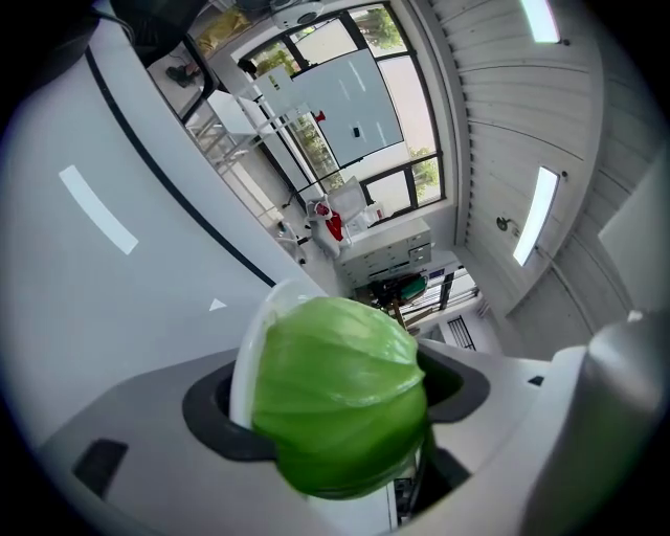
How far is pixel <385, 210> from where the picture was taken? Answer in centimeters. about 226.2 cm
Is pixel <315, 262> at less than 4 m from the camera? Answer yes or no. yes
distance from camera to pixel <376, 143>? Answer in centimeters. about 158.8 cm
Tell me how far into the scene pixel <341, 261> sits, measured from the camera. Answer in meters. about 2.903 m
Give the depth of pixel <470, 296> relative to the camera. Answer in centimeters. about 555.9 cm
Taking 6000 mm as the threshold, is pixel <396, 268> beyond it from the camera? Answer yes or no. no
